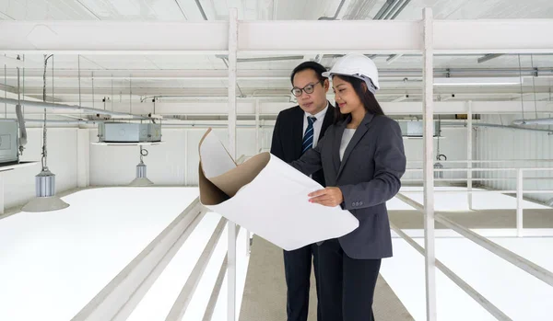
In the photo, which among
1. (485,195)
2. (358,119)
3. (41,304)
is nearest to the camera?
(358,119)

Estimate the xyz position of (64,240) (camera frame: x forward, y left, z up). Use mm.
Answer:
(6973, 4231, -1597)

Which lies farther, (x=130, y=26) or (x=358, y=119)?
(x=130, y=26)

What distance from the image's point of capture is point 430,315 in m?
1.50

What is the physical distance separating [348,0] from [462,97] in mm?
6517

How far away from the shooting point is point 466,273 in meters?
5.31

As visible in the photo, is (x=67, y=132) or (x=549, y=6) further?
(x=67, y=132)

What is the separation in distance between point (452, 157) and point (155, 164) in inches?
432

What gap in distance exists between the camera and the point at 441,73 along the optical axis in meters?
5.43

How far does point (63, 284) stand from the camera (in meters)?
5.17

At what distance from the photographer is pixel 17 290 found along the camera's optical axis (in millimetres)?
5047

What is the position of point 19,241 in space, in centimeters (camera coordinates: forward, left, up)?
(698, 512, -162)

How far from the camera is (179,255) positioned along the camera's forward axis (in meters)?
6.47

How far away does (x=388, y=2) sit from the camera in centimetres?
267

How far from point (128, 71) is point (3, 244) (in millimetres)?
4454

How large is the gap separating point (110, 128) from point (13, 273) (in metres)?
2.99

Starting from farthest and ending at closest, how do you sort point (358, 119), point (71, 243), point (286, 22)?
point (71, 243) → point (286, 22) → point (358, 119)

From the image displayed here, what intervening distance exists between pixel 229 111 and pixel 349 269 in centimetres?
80

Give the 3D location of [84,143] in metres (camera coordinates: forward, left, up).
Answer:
(12.48, 6.85, 0.59)

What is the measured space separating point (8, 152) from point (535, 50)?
3.15 meters

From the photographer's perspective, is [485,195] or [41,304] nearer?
[41,304]

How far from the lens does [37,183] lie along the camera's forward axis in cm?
302

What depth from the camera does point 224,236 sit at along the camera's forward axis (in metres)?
7.92
